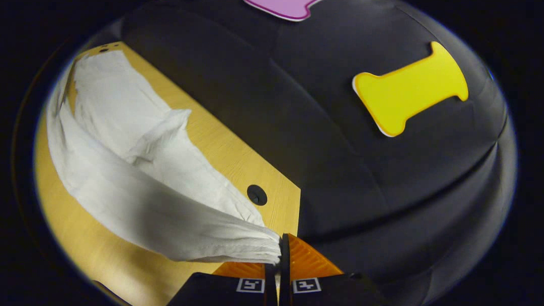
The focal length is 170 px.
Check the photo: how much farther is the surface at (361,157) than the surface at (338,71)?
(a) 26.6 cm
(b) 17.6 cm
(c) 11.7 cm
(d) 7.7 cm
(c) 11.7 cm

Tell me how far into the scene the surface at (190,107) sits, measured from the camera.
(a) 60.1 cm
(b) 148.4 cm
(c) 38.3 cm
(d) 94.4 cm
(c) 38.3 cm

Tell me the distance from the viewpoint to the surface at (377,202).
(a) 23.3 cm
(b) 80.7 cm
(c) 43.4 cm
(c) 43.4 cm

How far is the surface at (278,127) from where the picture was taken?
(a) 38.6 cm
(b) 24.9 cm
(a) 38.6 cm

